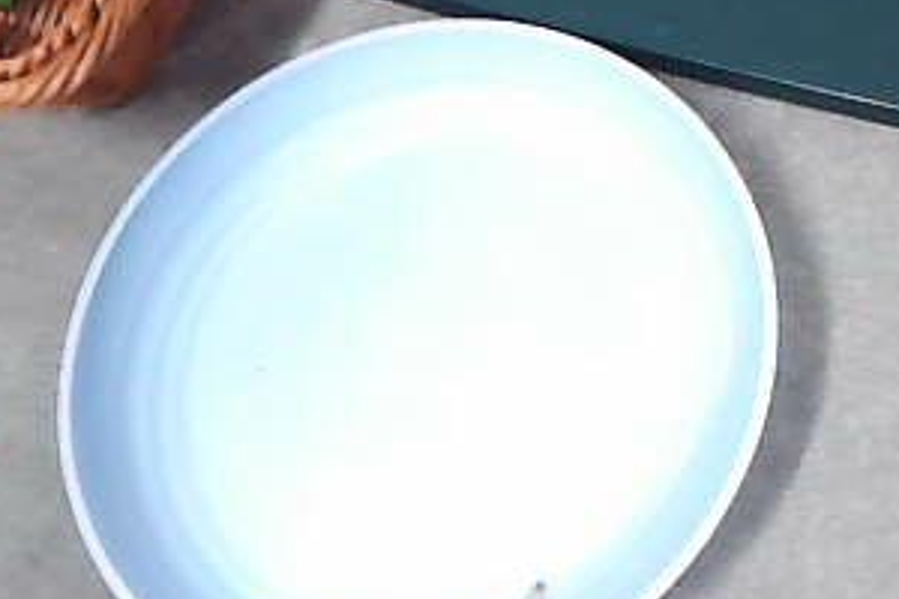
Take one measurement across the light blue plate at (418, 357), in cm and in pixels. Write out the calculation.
Actual size ≈ 19.6 cm
Edge pixels: (68, 472), (764, 250)
Apparent size = √((764 − 68)² + (472 − 250)²) = 731 px
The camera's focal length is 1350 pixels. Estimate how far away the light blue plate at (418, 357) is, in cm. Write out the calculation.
Distance from the camera = focal length × actual size / apparent size = 1350 × 19.6 / 731 = 36.2 cm
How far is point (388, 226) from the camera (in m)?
0.40
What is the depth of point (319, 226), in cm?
40.4
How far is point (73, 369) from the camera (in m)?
0.38
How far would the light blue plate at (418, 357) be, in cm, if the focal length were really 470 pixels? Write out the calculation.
Distance from the camera = focal length × actual size / apparent size = 470 × 19.6 / 731 = 12.6 cm
